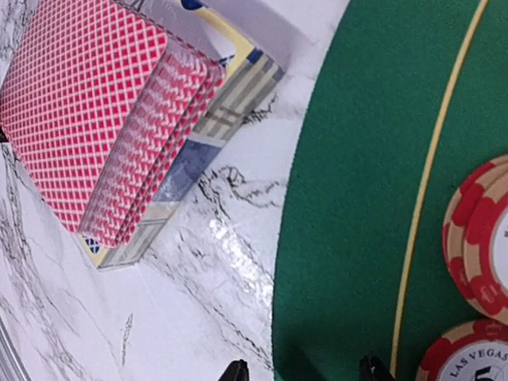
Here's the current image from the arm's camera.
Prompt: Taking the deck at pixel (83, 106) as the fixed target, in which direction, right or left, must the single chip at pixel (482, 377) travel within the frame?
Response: left

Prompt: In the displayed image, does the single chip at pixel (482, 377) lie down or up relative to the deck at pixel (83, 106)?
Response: down

